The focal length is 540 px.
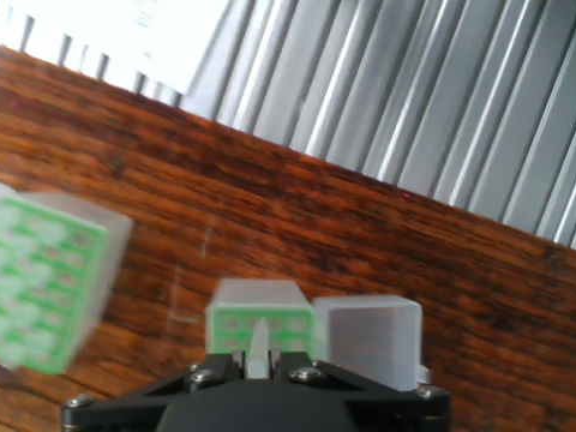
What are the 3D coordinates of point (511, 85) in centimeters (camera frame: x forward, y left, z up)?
(57.7, -23.3, 13.6)

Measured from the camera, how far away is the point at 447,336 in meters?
0.594

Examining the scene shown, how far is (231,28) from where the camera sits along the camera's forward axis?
0.546 meters

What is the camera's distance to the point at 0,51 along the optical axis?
52.9cm

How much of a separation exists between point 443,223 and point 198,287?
0.878 ft

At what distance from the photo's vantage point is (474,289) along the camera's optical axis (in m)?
0.591

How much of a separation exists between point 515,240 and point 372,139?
0.187 m

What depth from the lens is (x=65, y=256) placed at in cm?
42.1

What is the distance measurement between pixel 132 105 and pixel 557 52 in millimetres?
443

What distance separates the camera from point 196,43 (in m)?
0.543

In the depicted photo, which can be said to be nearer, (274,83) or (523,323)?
(274,83)

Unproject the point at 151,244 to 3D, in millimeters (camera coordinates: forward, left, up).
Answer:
(560, 142, -29)

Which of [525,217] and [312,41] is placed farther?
[525,217]

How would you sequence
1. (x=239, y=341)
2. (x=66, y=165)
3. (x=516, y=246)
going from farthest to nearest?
(x=516, y=246)
(x=66, y=165)
(x=239, y=341)

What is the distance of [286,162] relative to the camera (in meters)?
0.563

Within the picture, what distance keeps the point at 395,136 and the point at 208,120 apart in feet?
0.643

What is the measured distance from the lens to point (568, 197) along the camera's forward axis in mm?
593

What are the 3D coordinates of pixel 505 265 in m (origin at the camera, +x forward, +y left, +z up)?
(0.592, -0.232, -0.053)

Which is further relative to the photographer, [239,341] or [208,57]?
[208,57]

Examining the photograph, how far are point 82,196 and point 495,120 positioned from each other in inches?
17.19

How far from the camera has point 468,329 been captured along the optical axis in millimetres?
595

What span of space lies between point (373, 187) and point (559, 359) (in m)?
0.278

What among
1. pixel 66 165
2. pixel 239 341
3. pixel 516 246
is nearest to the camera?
pixel 239 341
